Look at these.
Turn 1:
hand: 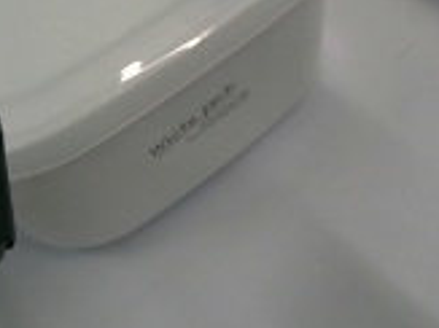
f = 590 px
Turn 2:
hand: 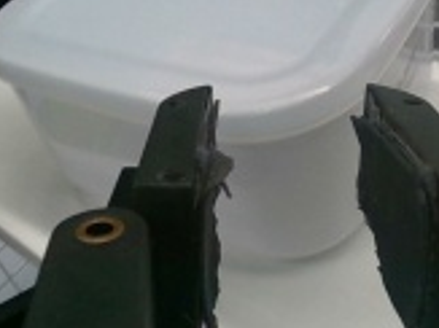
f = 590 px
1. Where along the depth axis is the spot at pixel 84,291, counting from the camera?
6.3 cm.
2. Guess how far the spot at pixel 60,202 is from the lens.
21.7 cm.
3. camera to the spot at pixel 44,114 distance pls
19.8 cm.
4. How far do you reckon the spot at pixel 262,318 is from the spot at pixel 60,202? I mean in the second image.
9.2 cm.
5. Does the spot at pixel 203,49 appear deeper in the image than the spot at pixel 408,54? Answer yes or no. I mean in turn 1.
No.
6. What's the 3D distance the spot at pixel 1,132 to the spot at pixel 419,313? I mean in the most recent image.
22.0 cm.
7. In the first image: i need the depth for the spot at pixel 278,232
16.3 cm.
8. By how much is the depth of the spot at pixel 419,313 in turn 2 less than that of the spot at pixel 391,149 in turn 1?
9.2 cm.
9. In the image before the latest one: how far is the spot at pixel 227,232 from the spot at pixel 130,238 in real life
2.8 cm.
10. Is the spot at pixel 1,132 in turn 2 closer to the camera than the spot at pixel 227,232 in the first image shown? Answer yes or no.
No.
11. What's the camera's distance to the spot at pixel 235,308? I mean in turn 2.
16.7 cm.
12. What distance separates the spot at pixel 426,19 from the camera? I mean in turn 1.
19.0 cm.
